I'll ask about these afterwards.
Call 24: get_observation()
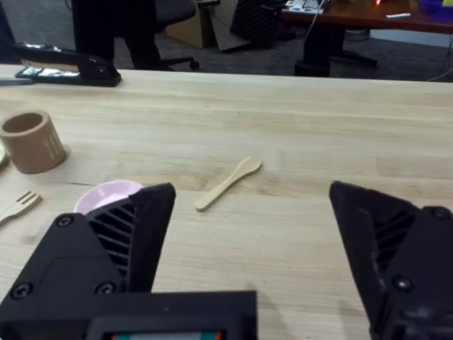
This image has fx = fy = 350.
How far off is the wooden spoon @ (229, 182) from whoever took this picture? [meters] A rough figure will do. approximately 0.41 meters
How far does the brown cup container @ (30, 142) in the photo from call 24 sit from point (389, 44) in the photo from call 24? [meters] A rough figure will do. approximately 3.11 meters
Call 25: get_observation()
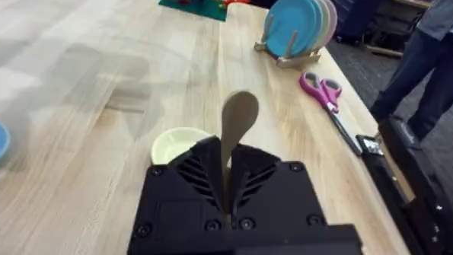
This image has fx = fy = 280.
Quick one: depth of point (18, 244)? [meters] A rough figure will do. approximately 0.20 meters
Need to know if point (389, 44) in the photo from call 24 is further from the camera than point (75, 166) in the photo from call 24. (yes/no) yes
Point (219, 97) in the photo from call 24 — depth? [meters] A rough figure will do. approximately 0.58 meters
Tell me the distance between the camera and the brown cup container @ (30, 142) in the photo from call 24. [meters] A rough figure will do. approximately 0.42 meters
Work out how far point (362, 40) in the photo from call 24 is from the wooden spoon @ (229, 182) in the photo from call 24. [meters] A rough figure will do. approximately 3.02 meters
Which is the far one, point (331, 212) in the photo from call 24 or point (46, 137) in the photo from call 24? point (46, 137) in the photo from call 24
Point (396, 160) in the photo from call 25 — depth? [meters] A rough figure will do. approximately 0.32 meters
